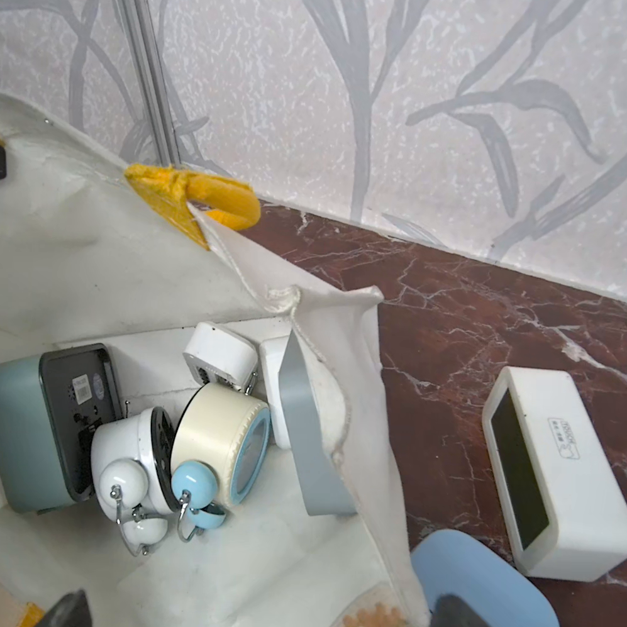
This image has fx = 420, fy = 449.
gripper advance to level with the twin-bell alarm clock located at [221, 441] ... 19.0 centimetres.
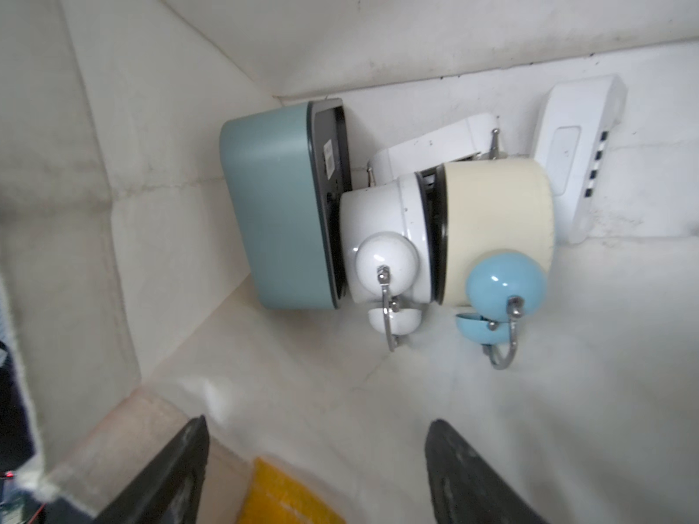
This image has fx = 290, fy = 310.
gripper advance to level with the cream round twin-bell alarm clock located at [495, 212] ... 8.0 centimetres.
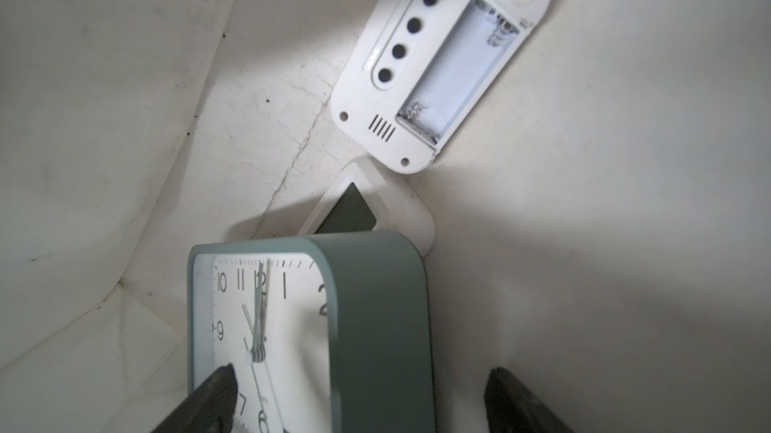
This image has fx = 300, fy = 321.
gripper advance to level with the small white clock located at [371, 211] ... 3.3 centimetres.
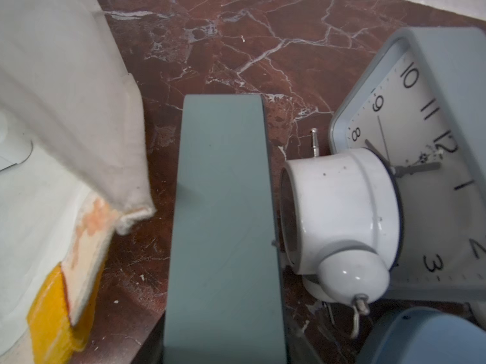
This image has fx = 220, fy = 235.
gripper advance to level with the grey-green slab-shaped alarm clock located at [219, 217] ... 1.1 centimetres.
